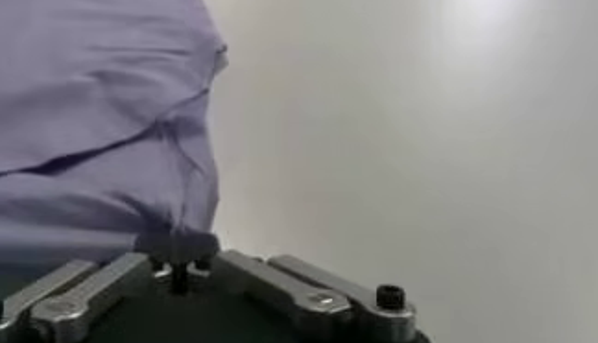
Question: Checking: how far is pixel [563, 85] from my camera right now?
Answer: 0.389 m.

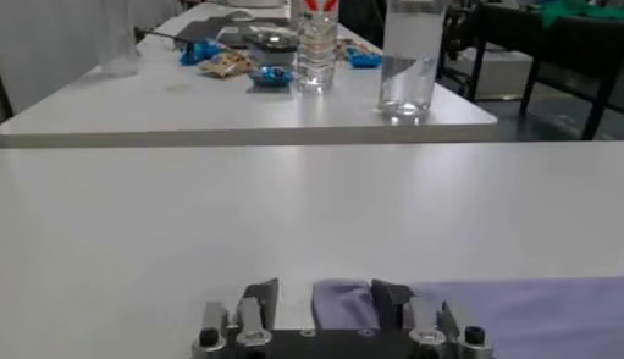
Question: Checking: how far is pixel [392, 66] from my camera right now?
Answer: 0.496 m.

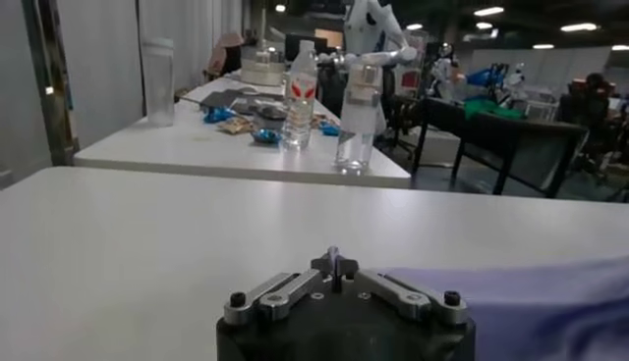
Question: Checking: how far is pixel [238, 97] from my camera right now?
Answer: 1.333 m.

